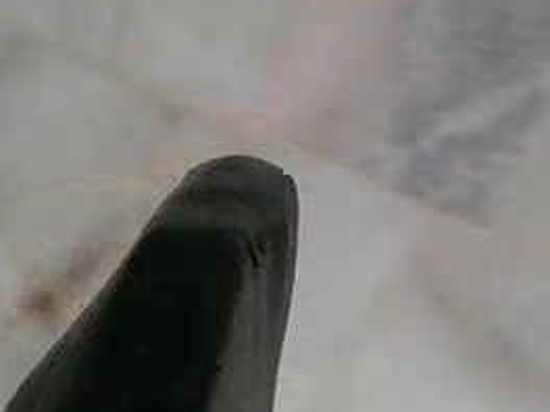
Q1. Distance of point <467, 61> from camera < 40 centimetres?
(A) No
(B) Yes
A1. A

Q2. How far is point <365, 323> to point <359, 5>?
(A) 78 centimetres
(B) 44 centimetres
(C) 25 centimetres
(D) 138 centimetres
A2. C

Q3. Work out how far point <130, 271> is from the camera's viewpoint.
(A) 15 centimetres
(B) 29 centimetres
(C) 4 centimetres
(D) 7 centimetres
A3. D

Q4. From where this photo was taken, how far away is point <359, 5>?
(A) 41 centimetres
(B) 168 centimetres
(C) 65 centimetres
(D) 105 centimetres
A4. C

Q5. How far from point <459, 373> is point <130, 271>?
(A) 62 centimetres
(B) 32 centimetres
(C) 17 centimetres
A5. A

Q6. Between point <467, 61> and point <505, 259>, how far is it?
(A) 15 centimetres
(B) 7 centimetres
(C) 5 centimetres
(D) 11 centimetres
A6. A

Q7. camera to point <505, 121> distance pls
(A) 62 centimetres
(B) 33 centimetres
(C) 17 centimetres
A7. A

